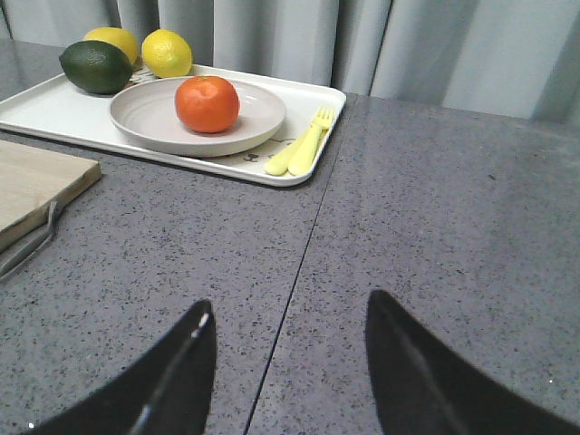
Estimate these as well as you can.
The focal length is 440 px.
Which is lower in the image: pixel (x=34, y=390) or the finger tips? pixel (x=34, y=390)
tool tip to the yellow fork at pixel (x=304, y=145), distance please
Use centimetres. 37.6cm
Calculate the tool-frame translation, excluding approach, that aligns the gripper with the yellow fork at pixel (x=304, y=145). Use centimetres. right 1.8cm / down 3.4cm
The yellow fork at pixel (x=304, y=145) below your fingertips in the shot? no
